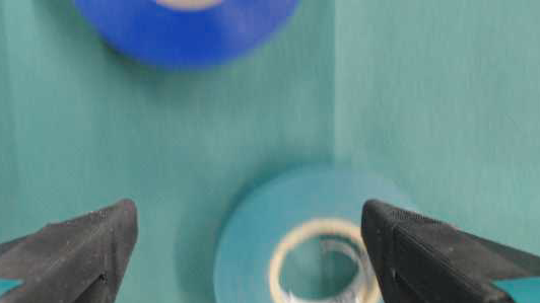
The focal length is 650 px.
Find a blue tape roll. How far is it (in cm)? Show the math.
Position in the image: (163, 34)
Endpoints: (79, 9), (293, 9)
Span in the image = 293 - 79 = 214 px
Physical span ≈ 6.3 cm
Depth = focal length * physical span / span in the image = 650 * 6.3 / 214 = 19.1 cm
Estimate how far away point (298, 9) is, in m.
0.208
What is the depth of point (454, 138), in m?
0.218
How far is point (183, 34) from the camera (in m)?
0.191
